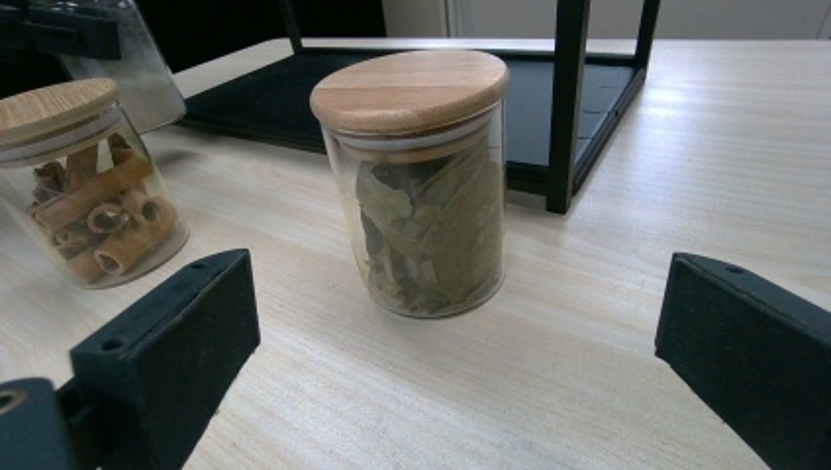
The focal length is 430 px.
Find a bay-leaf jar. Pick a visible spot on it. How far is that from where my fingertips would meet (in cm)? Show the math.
Where the fingertips would meet: at (449, 261), depth ≈ 11.2 cm
Bay-leaf jar: at (416, 185), depth ≈ 13.9 cm
Forward = object depth − fingertip depth = 13.9 − 11.2 = 2.7 cm
Right of the fingertips ≈ -0.8 cm
Down from the fingertips ≈ -2.3 cm
Distance = √(forward² + right² + down²) = √(2.7² + (-0.8)² + (-2.3)²) = 3.6 cm
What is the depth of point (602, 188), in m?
0.23
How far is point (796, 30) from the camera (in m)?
1.23
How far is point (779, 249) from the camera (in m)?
0.18
